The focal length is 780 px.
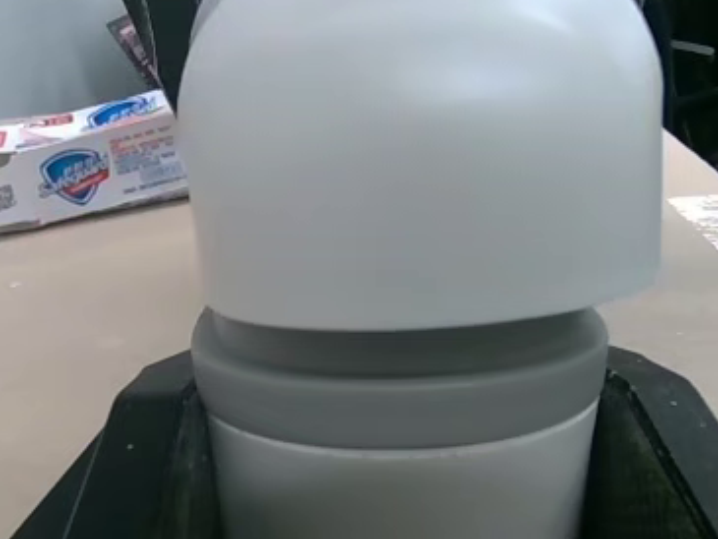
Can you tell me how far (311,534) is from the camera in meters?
0.07

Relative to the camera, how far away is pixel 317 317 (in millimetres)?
63

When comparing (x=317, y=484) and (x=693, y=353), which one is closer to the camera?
(x=317, y=484)

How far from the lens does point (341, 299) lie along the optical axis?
62mm

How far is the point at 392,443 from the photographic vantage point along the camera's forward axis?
6.5 cm

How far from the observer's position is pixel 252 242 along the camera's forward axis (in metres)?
0.06

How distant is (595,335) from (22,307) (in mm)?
247

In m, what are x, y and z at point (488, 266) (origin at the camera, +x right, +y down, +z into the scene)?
(0.010, 0.000, 0.061)

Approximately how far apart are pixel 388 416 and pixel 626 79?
0.03m

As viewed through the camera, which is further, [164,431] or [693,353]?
[693,353]

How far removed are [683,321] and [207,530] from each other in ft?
0.65

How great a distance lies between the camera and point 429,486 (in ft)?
0.21

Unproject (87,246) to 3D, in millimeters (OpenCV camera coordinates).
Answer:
(-113, -9, 321)

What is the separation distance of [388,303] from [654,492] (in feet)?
0.09

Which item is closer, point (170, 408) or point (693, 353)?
point (170, 408)

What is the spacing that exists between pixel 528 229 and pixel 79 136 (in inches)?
12.20

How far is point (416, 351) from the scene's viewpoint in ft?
0.21

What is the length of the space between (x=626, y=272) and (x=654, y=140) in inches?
0.48

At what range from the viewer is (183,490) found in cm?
6.7

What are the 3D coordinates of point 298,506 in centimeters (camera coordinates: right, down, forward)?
(-0.6, 2.2, 6.9)

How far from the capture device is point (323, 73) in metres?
0.06
